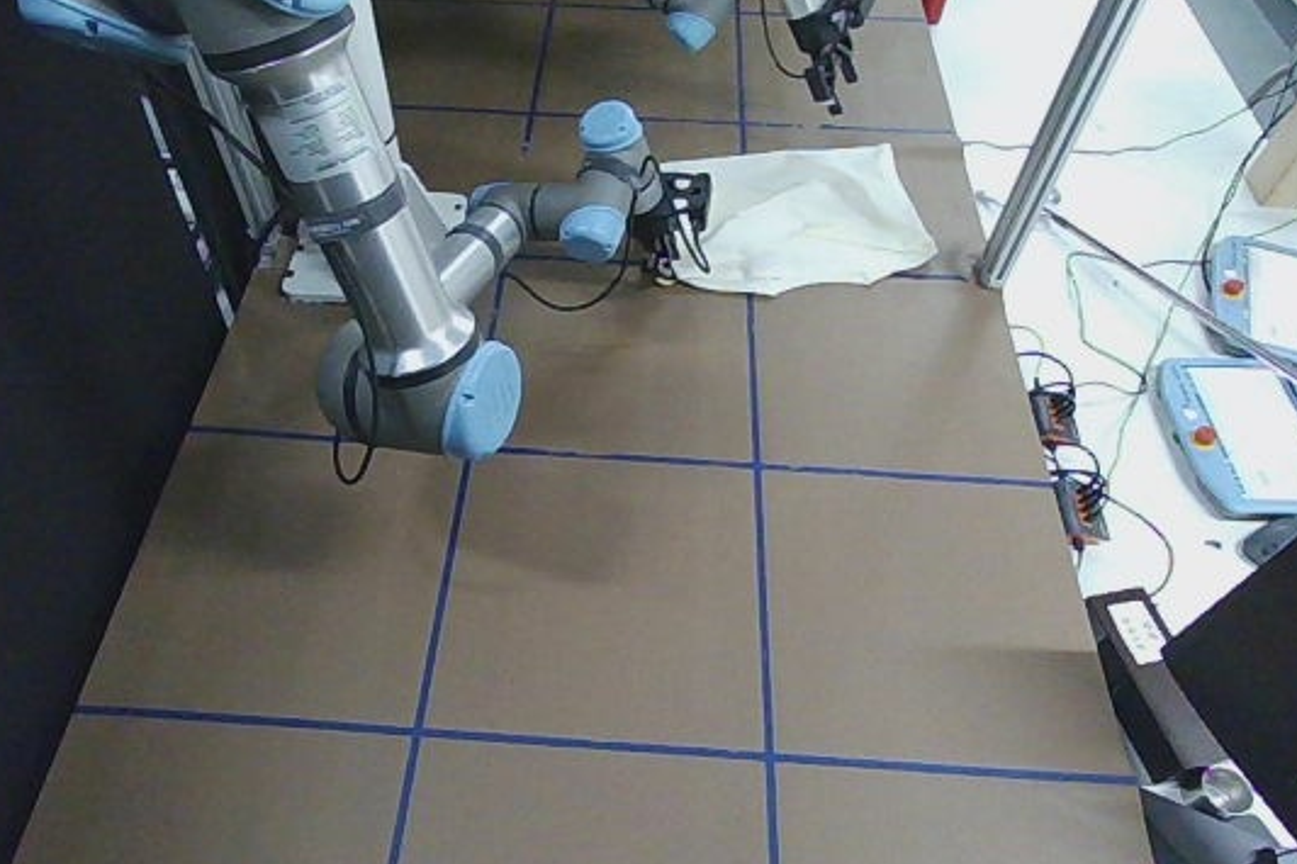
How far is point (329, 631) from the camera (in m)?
1.087
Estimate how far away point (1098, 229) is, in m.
1.678
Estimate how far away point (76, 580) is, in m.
1.101
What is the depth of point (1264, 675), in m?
0.886
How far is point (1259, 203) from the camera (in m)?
1.714
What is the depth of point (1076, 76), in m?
1.159
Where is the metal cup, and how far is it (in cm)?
(1230, 789), 106.1 cm
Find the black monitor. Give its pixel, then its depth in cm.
(1283, 660), 86.1 cm
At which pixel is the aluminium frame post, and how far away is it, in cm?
(1067, 120), 119.0 cm
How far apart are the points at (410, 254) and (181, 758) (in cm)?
63.1
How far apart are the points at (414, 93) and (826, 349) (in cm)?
96.3
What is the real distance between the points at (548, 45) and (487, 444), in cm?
129.9
